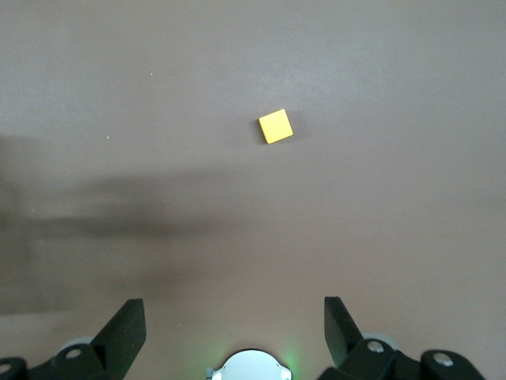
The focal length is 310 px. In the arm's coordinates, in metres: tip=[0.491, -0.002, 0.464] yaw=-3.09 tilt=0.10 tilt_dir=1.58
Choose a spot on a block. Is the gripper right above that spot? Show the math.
Block: pixel (274, 125)
Going straight down, the gripper lands at: (248, 170)
Offset right in the image ≈ 0.051 m
Offset up in the image ≈ 0.090 m
Image right, in the arm's axes = (cos(yaw), sin(yaw)) = (cos(-3.09), sin(-3.09)) = (-0.999, -0.052)
Image up, in the arm's axes = (-sin(yaw), cos(yaw)) = (0.052, -0.999)
Move = offset right × image right + offset up × image up = 0.051 × (-0.999, -0.052) + 0.090 × (0.052, -0.999) = (-0.046, -0.093) m
Goal = tip + move = (0.491, -0.002) + (-0.046, -0.093) = (0.445, -0.095) m
Distance to move = √((-0.046)² + (-0.093)²) = 0.104 m
Lined up (within 0.02 m)? 0.104 ≥ 0.02, so no
